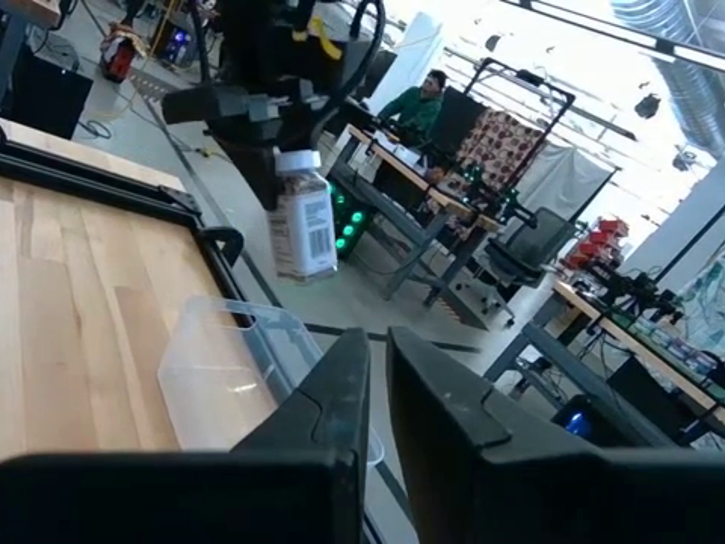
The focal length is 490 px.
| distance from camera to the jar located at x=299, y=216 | 39 centimeters |
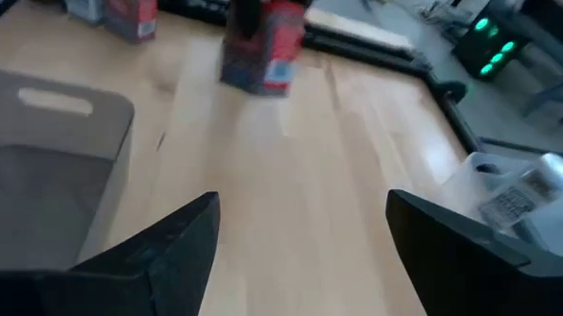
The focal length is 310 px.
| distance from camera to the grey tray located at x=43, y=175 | 28 centimeters |
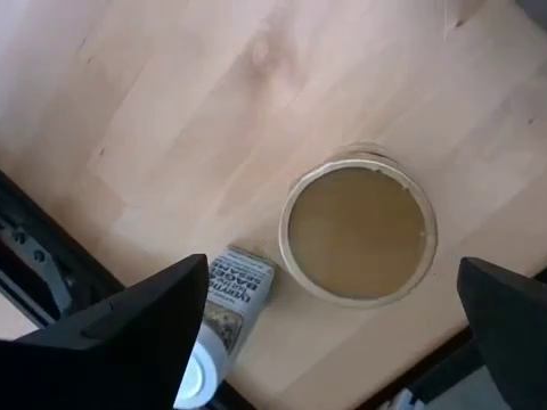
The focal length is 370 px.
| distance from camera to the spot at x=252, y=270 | 25 centimeters |
